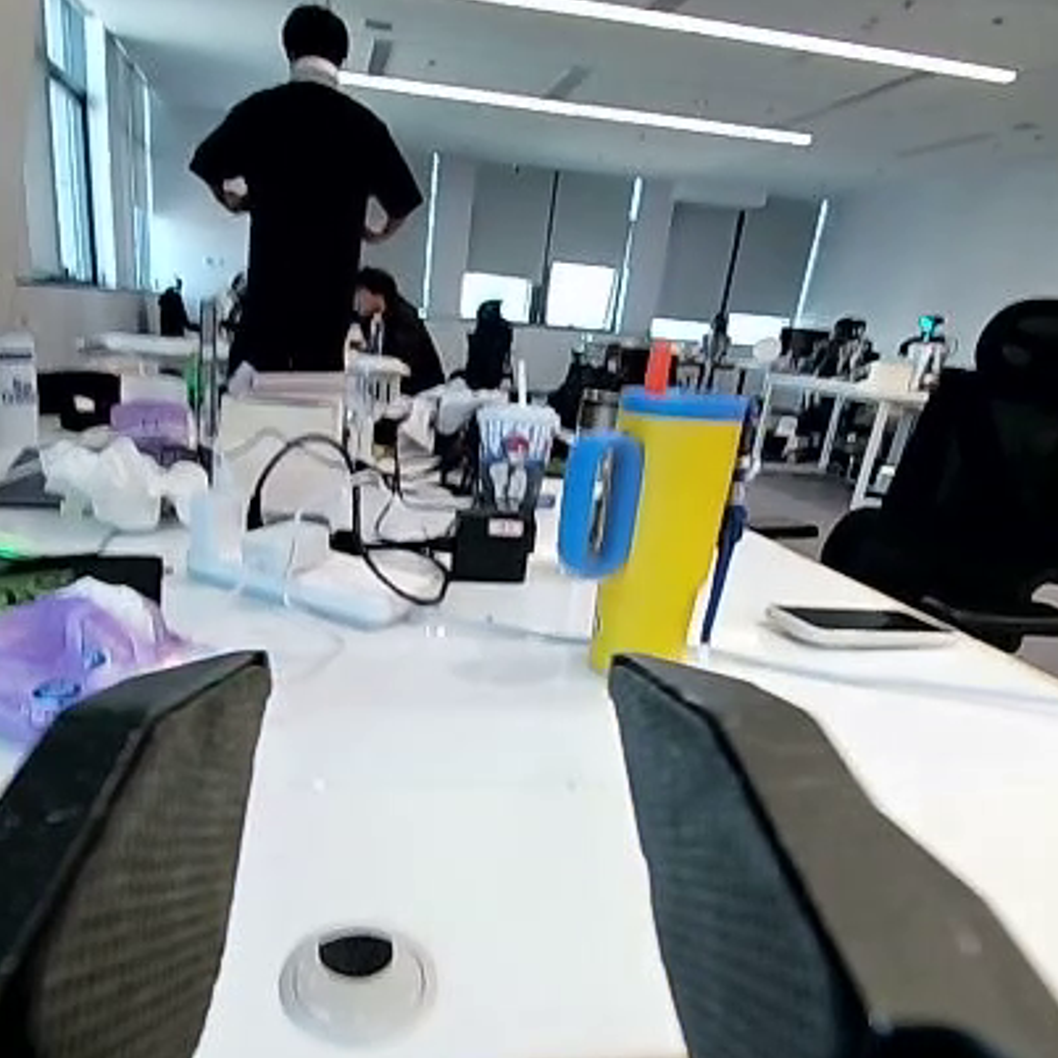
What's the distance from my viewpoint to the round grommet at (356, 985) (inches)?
12

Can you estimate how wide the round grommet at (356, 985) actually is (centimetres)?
6

